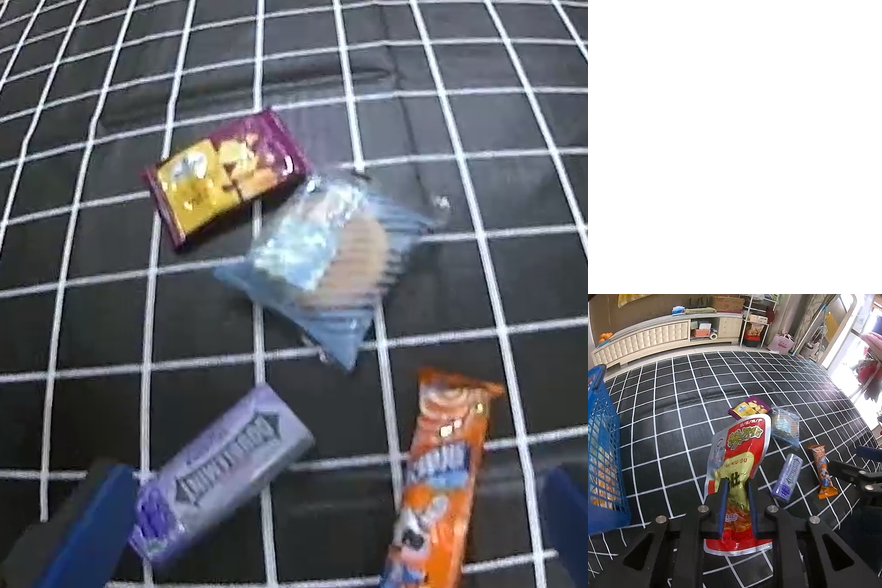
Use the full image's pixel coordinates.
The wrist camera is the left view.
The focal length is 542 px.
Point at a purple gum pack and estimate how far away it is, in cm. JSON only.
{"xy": [222, 481], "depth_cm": 18.5}
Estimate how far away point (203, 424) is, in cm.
21.4
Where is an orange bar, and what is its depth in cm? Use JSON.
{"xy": [429, 512], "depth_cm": 17.3}
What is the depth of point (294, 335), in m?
0.227
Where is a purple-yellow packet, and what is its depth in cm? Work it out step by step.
Location: (226, 177)
Edge pixels: (158, 211), (291, 136)
Span in pixels = √((291 - 158)² + (211 - 136)²) = 153 px
Actual span ≈ 7.5 cm
Distance = focal length · actual span / span in pixels = 542 · 7.5 / 153 = 26.6 cm
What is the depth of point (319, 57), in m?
0.296
